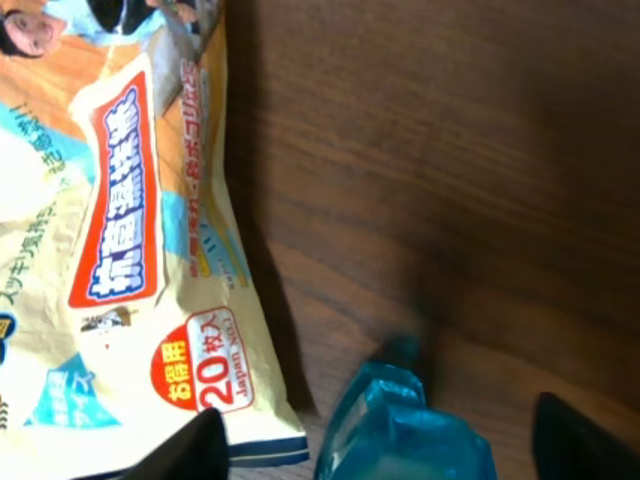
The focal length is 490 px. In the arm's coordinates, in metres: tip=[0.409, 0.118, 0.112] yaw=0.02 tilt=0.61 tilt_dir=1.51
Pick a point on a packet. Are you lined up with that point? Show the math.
Packet: at (111, 334)
Where the gripper would land if lowered vertically: (354, 397)
Offset right in the image ≈ -0.083 m
Offset up in the image ≈ 0.024 m
Image right, in the arm's axes = (cos(yaw), sin(yaw)) = (cos(0.02), sin(0.02)) = (1.000, 0.020)
Image up, in the arm's axes = (-sin(yaw), cos(yaw)) = (-0.020, 1.000)
Move = offset right · image right + offset up · image up = -0.083 · (1.000, 0.020) + 0.024 · (-0.020, 1.000) = (-0.083, 0.022) m
New position = tip + move = (0.409, 0.118) + (-0.083, 0.022) = (0.326, 0.140) m
Length of the move = √((-0.083)² + 0.022²) = 0.086 m
Lined up (within 0.02 m)? 0.086 ≥ 0.02, so no
